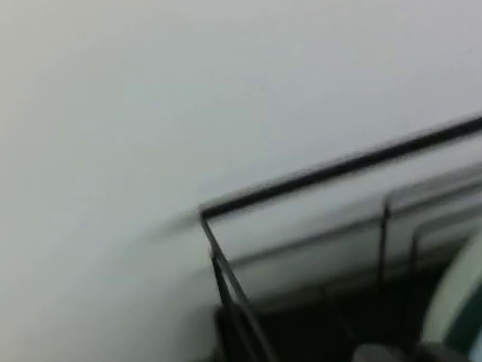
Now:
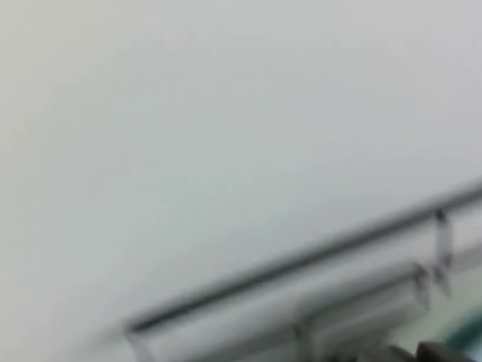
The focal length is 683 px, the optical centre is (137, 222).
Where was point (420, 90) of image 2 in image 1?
out of view
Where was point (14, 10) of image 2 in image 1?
out of view
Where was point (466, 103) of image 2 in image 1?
out of view
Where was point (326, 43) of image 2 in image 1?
out of view
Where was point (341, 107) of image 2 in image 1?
out of view
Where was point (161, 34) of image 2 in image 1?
out of view
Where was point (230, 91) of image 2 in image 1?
out of view
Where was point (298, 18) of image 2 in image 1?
out of view
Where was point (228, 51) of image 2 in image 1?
out of view
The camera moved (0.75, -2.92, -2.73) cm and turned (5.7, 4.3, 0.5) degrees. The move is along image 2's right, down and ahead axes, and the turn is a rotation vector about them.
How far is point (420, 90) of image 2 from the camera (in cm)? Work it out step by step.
In image 1: out of view, so can't triangulate
Depth by eye ≈ 37.1 cm
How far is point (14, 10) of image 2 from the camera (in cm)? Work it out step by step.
In image 1: out of view, so can't triangulate
Depth by eye ≈ 27.3 cm
